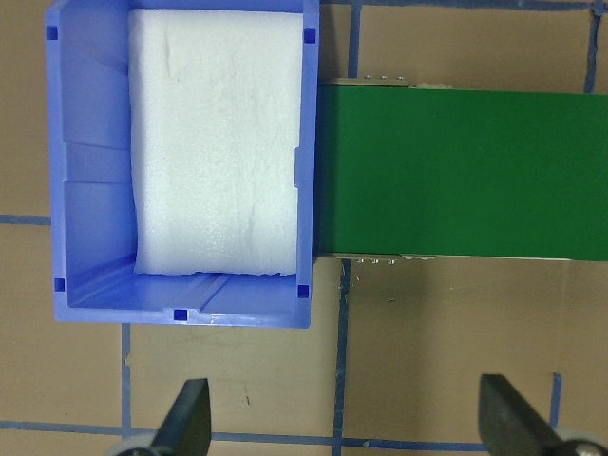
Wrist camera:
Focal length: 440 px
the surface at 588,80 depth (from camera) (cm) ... 45.3
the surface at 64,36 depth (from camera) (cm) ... 33.2
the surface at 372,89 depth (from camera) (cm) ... 39.0
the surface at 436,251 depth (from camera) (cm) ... 40.2
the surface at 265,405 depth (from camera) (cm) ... 49.7
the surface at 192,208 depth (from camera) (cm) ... 44.0
